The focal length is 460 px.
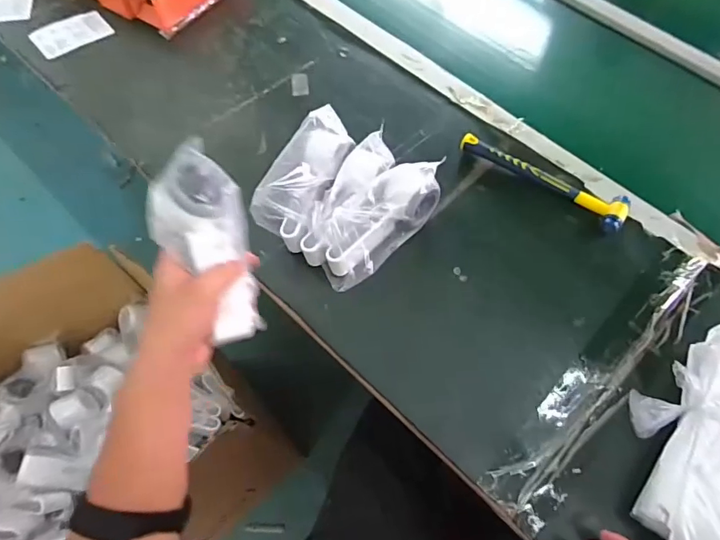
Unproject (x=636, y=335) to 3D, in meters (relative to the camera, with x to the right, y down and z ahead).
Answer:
(0.331, 0.078, 0.500)

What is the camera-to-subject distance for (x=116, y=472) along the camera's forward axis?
0.376 meters

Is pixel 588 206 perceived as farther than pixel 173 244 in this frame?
Yes

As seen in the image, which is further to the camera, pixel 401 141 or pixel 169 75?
pixel 169 75

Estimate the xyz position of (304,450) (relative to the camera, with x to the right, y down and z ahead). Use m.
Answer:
(-0.139, 0.482, 1.204)

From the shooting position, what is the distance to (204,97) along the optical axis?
751mm

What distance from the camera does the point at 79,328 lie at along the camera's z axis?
0.962 meters

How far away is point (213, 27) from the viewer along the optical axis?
33.04 inches

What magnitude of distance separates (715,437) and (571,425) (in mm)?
132

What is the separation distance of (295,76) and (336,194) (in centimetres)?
29.7

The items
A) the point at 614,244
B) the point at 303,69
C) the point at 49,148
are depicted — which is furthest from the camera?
the point at 49,148

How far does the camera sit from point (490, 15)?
5.865 feet

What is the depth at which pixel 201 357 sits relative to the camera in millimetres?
427

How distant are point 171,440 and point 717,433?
0.501m

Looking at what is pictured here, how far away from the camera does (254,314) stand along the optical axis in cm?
45.7

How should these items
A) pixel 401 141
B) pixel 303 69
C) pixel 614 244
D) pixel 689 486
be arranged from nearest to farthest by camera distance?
pixel 689 486 < pixel 614 244 < pixel 401 141 < pixel 303 69

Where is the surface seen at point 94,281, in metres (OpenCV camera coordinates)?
(-0.503, 0.029, 0.960)

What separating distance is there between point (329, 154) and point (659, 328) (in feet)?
1.510

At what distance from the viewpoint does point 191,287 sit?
1.367ft

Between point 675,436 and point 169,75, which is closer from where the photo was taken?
point 675,436

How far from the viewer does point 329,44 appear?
2.588 feet

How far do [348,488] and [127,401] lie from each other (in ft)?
1.215

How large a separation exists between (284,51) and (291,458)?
936 mm
